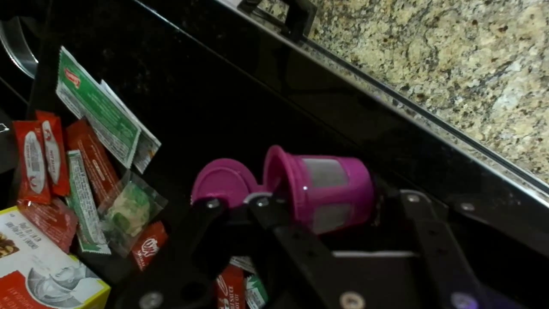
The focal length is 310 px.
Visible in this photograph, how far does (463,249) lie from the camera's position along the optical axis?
3.52 inches

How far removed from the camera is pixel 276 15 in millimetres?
470

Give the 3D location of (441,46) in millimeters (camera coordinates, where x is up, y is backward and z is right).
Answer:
(140, -407, 213)

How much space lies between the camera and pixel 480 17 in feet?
1.266

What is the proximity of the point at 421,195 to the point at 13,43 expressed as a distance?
0.560 meters

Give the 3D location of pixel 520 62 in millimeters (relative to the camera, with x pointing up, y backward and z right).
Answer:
(112, -382, 296)

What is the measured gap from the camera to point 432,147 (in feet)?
0.553

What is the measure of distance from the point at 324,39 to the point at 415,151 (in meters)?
0.327

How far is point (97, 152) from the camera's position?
255mm

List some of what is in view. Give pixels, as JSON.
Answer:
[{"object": "flipped-open lid", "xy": [225, 180]}]

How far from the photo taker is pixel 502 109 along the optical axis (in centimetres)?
39.9

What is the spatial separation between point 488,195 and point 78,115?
290 mm

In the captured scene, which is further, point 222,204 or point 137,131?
point 137,131

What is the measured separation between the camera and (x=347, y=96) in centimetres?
17.8

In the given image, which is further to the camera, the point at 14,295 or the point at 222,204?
the point at 14,295

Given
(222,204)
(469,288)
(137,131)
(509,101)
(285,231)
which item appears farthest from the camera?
(509,101)

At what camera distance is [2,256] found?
0.869 feet

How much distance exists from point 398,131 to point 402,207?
49 mm
